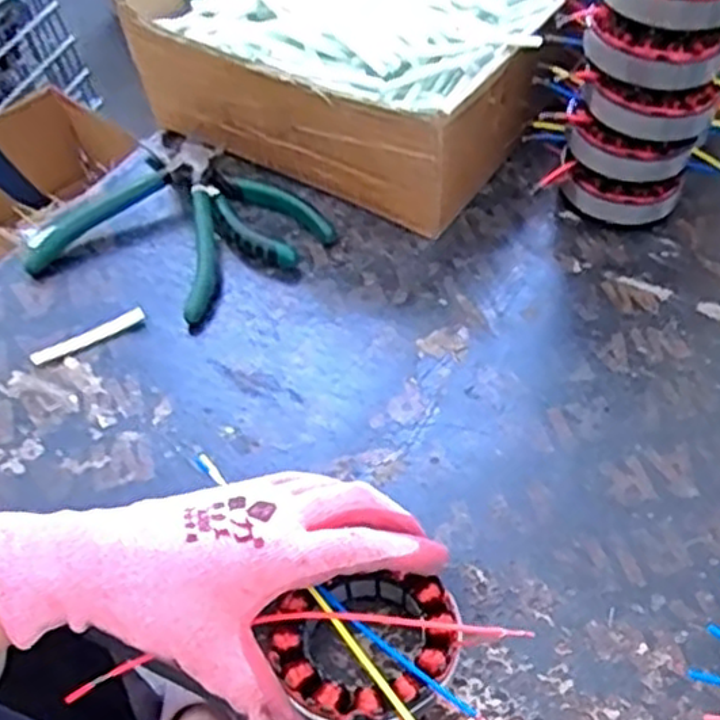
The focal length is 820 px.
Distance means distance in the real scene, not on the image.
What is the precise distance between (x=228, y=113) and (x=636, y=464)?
0.37 metres

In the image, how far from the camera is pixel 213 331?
0.54 meters

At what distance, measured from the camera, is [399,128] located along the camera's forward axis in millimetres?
533

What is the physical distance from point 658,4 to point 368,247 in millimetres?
227

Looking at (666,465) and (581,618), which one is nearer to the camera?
(581,618)

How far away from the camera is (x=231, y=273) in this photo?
0.57 m

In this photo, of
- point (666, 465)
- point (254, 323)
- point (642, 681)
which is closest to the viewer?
point (642, 681)

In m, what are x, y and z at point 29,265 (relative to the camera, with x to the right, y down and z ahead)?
(-0.198, -0.051, 0.575)

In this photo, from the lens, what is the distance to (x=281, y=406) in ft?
1.63

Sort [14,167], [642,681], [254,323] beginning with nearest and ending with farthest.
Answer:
[642,681]
[254,323]
[14,167]

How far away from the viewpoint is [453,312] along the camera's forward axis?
0.54 meters

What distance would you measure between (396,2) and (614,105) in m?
0.16

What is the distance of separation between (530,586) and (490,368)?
0.15 m

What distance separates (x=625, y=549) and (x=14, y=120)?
1.03 m

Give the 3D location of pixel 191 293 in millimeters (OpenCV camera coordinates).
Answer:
(-98, -36, 549)

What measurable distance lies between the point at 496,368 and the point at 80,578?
0.27 metres

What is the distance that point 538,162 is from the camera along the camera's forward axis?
0.62 m

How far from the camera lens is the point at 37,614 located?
33.2 centimetres

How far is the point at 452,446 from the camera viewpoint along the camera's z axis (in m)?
0.47

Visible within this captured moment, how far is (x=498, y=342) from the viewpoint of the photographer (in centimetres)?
51.7

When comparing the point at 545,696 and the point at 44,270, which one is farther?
the point at 44,270

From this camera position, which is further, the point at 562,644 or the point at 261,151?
the point at 261,151

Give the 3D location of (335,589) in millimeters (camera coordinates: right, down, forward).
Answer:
(-11, 110, 386)
